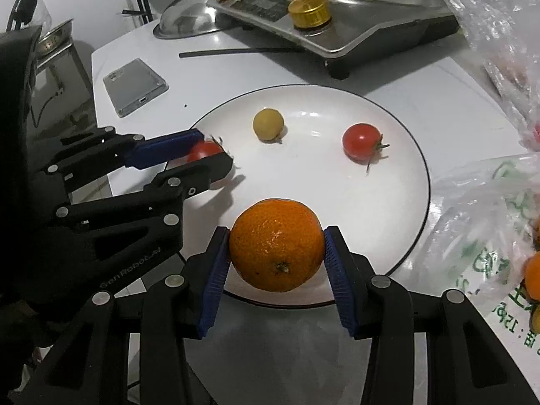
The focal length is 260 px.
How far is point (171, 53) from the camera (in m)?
0.383
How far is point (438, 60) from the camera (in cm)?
30.1
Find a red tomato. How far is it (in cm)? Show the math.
Pixel: (362, 141)
Endpoints: (350, 127), (374, 156)
Size in pixels = sqrt((374 - 350)^2 + (156 - 127)^2) = 38 px
Real size: about 2.6 cm
Depth = focal length * real size / size in pixels = 260 * 2.6 / 38 = 17.8 cm
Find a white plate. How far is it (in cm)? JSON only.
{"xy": [378, 209], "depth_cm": 15.9}
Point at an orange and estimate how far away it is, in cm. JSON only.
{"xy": [276, 239], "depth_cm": 9.9}
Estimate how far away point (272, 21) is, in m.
0.251
